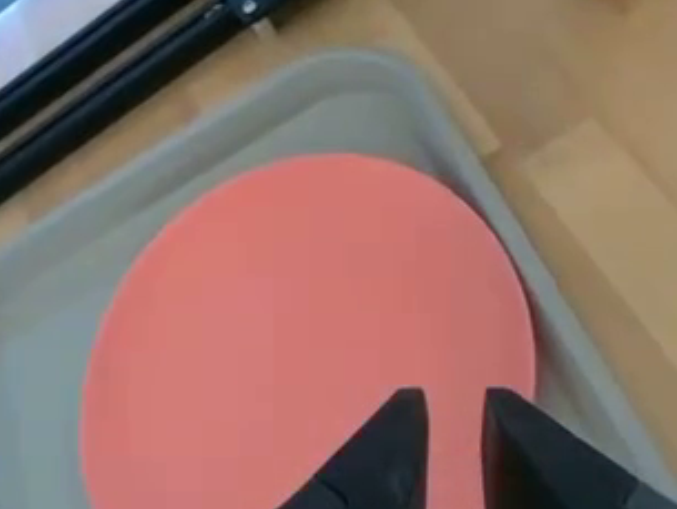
### is point (522, 423) closer than 2 inches to the camera
No.

### Point (629, 465) is how far from the camera? No need to be exact. Reply in plain English.
The range from the camera to point (629, 465) is 12 inches.

### How much distance separates the camera from point (61, 498)? No need to be exact. Reply in plain English.
The camera's distance to point (61, 498) comes out to 16 inches.

### Distance of point (629, 165) relative to point (163, 467)? No need to be exact. Reply in plain English.
The real-world distance between point (163, 467) and point (629, 165) is approximately 11 inches.

